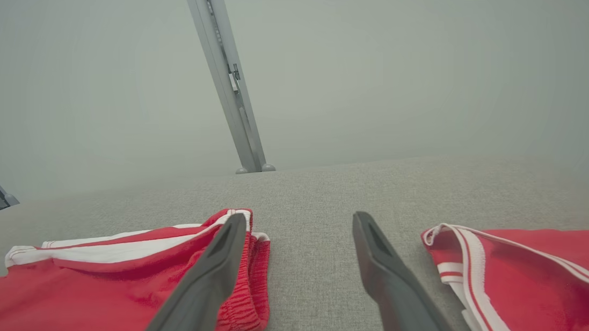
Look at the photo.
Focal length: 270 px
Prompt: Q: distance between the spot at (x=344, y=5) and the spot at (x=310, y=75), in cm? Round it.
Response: 15 cm

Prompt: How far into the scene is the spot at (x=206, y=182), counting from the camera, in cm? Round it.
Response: 44 cm

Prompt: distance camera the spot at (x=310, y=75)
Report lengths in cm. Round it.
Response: 63 cm

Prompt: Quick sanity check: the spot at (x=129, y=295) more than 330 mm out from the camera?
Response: no

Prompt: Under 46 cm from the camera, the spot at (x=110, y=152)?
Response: no

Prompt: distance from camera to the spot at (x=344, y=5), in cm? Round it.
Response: 56 cm

